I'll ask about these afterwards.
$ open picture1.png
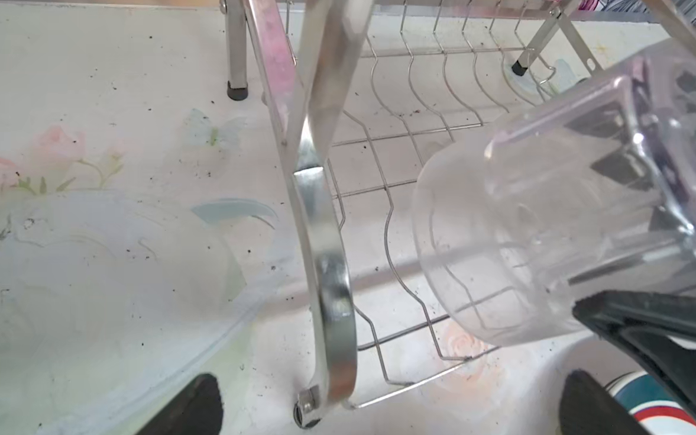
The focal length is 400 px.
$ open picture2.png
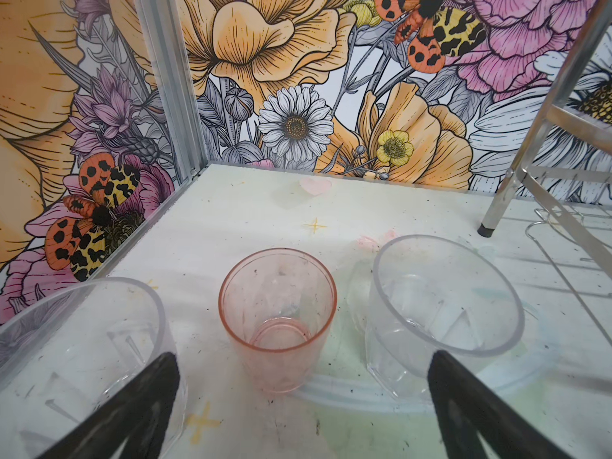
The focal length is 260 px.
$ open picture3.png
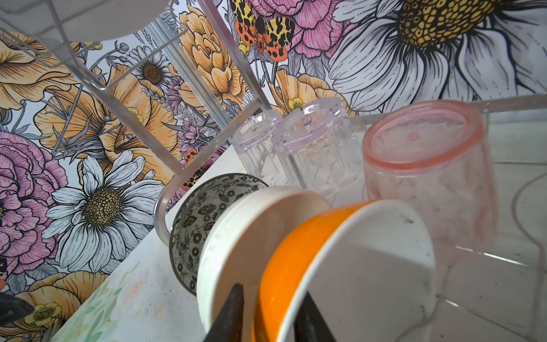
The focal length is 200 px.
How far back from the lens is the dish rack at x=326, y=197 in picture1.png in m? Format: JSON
{"value_m": 0.138}
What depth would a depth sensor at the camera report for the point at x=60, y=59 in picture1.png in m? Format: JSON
{"value_m": 0.312}
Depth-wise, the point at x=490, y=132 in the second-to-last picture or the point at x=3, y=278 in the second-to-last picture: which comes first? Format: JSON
{"value": "point at x=3, y=278 in the second-to-last picture"}
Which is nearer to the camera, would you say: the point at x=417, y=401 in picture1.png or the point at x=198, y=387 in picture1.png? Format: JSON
{"value": "point at x=198, y=387 in picture1.png"}
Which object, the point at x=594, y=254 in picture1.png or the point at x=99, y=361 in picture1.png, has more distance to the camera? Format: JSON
{"value": "point at x=99, y=361 in picture1.png"}
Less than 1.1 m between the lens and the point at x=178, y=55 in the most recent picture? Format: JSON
{"value": true}
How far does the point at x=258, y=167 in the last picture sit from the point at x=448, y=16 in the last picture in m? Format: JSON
{"value_m": 0.271}
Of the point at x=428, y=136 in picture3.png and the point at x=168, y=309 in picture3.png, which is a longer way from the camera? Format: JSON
{"value": "point at x=168, y=309 in picture3.png"}
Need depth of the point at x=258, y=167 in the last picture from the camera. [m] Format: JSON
{"value_m": 0.232}
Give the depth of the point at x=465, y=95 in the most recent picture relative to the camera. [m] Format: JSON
{"value_m": 0.278}
